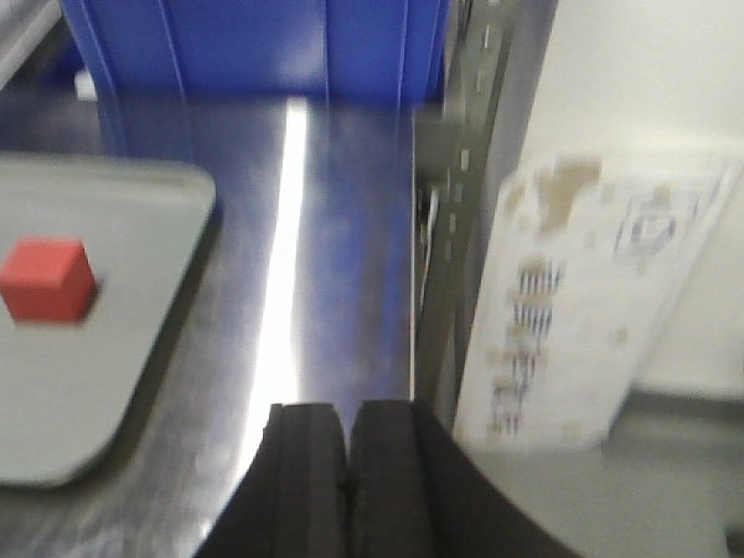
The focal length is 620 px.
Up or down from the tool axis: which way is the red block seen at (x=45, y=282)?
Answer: Move down.
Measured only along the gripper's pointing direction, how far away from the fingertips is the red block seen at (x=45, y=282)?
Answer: It's 0.208 meters.
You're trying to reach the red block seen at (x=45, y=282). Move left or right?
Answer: Left, as far as I can tell.
